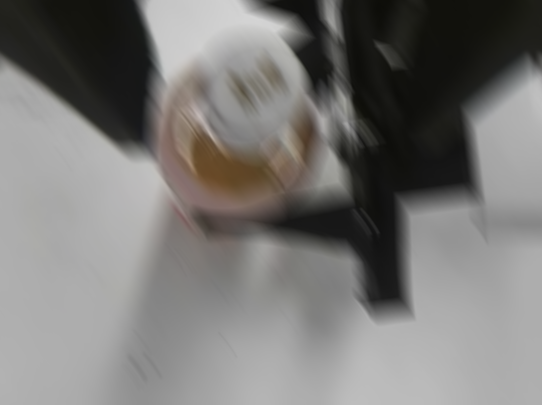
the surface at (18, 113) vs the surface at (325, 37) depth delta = 10.1 cm
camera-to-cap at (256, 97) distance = 15.0 cm
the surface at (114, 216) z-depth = 34.9 cm
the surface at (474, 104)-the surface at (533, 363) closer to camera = the surface at (474, 104)
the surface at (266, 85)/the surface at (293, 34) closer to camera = the surface at (266, 85)
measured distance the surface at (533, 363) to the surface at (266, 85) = 33.8 cm
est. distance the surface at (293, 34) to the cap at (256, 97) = 25.6 cm
